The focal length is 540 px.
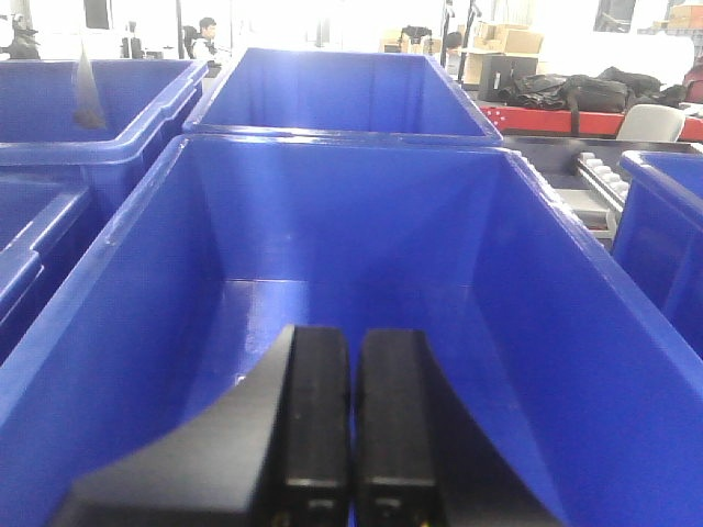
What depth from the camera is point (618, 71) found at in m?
2.502

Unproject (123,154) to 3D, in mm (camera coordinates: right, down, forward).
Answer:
(-179, -70, 454)

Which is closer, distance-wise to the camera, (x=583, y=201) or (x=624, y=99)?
(x=583, y=201)

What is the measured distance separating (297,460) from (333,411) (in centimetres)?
1.3

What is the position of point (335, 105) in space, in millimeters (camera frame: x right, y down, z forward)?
(-5, -244, 997)

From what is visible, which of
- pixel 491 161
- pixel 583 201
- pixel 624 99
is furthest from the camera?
pixel 624 99

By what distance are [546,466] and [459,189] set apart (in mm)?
277

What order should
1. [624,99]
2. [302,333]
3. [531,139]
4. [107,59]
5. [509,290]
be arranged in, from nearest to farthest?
[302,333], [509,290], [107,59], [531,139], [624,99]

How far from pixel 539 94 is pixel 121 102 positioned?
207.3 cm

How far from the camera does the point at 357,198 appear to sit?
0.576 meters

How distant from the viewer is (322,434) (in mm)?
87

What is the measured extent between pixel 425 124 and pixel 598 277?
578mm

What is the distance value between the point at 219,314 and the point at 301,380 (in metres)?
0.483

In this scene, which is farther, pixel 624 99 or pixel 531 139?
pixel 624 99

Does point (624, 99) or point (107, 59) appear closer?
point (107, 59)

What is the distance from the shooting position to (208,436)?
0.250 feet

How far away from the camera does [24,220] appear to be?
448 millimetres

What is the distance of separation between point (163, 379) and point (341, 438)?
407 mm

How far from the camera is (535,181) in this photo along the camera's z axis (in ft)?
1.620

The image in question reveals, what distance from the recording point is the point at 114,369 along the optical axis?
355 millimetres

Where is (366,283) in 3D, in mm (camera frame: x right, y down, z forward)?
(32, 52, 623)

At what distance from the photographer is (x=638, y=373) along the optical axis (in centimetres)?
31.6

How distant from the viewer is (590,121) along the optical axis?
2311 mm
